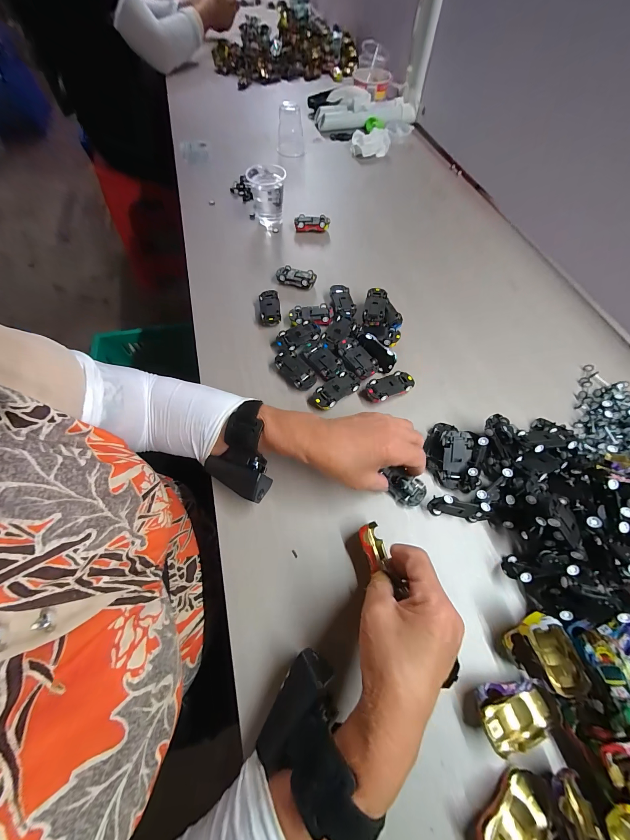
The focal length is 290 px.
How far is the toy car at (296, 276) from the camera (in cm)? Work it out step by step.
Endpoints: (275, 273), (315, 281)
True size ~ 6.5 cm
Apparent size = sqrt((315 - 275)**2 + (281 - 273)**2) = 41 px
Depth = focal length * true size / apparent size = 290 * 6.5 / 41 = 46.0 cm
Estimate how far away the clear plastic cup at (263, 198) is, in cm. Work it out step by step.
Endpoints: (274, 165), (269, 231)
True size ~ 12.1 cm
Apparent size = sqrt((274 - 269)**2 + (231 - 165)**2) = 66 px
Depth = focal length * true size / apparent size = 290 * 12.1 / 66 = 53.2 cm
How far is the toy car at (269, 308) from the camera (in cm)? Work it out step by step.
Endpoints: (267, 290), (271, 326)
True size ~ 5.5 cm
Apparent size = sqrt((271 - 267)**2 + (326 - 290)**2) = 36 px
Depth = focal length * true size / apparent size = 290 * 5.5 / 36 = 44.3 cm
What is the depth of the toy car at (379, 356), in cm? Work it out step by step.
Endpoints: (362, 333), (389, 372)
True size ~ 6.4 cm
Apparent size = sqrt((389 - 362)**2 + (372 - 333)**2) = 47 px
Depth = focal length * true size / apparent size = 290 * 6.4 / 47 = 39.5 cm
